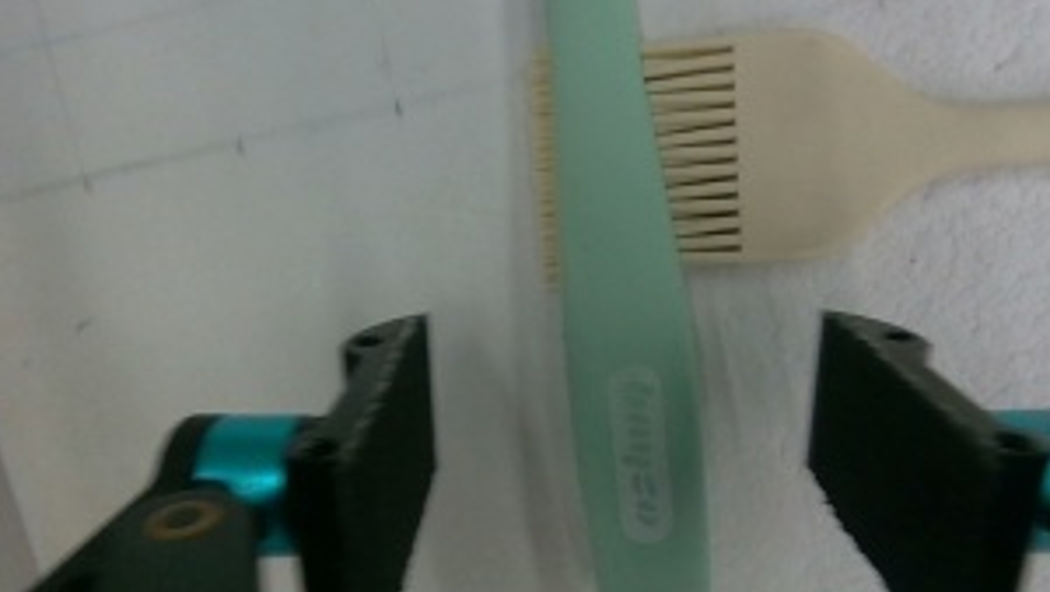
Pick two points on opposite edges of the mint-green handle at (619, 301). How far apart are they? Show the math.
Physical size ≈ 1.7 cm
Edge pixels: (566, 306), (685, 296)
Size in the image = √((685 - 566)² + (306 - 296)²) = 119 px
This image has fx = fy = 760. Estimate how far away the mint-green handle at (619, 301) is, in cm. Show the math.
Distance = focal length × physical size / size in the image = 760 × 1.7 / 119 = 10.9 cm
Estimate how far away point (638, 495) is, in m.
0.108
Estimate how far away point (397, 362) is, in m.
0.083
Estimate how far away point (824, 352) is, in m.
0.092
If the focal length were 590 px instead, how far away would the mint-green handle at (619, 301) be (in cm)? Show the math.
Distance = focal length × physical size / size in the image = 590 × 1.7 / 119 = 8.4 cm
